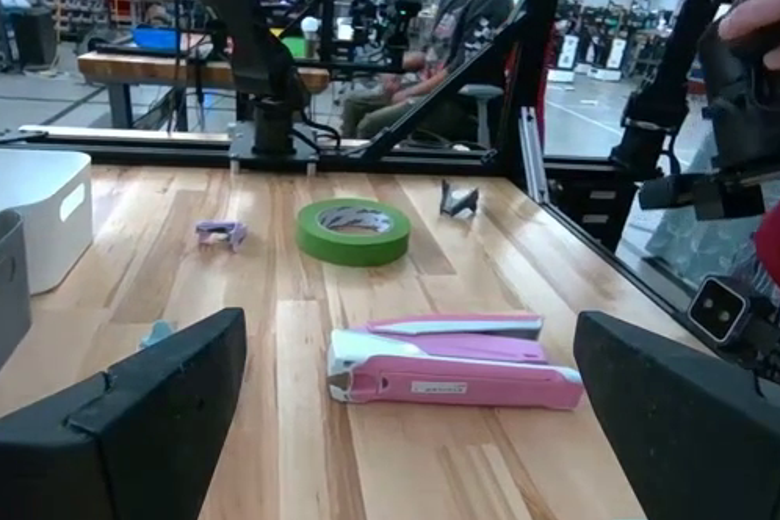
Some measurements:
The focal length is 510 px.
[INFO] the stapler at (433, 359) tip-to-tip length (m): 0.153
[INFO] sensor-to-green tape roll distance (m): 0.506
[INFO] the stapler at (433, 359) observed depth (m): 0.330
